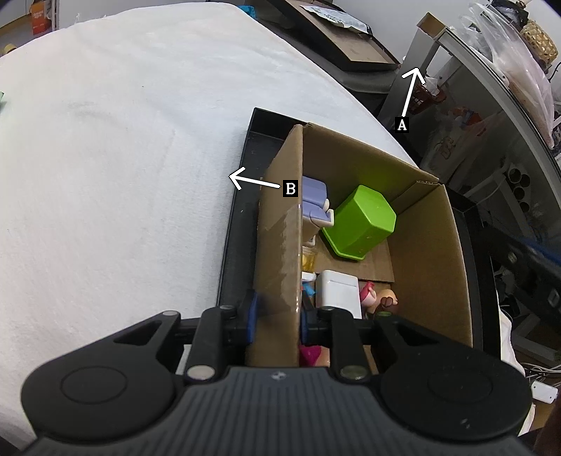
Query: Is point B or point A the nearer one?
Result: point B
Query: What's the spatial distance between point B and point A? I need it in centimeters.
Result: around 42.9 centimetres
